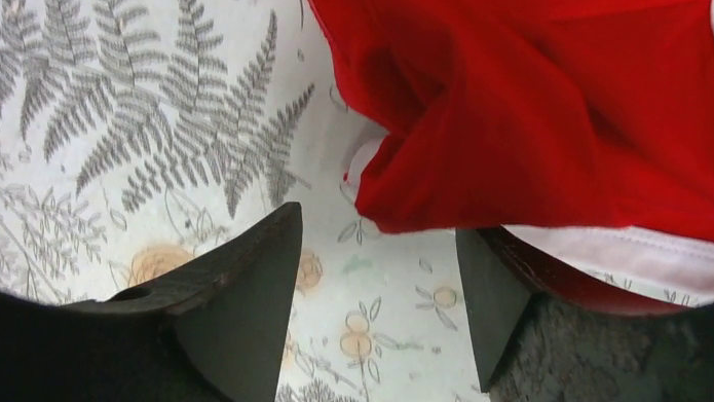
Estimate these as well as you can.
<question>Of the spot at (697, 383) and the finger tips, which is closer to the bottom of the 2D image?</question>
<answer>The spot at (697, 383)</answer>
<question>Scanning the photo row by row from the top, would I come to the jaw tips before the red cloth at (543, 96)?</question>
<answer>No</answer>
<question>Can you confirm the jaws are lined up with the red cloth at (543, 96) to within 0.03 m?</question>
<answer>No</answer>
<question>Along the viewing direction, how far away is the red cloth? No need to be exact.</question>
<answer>0.12 m</answer>
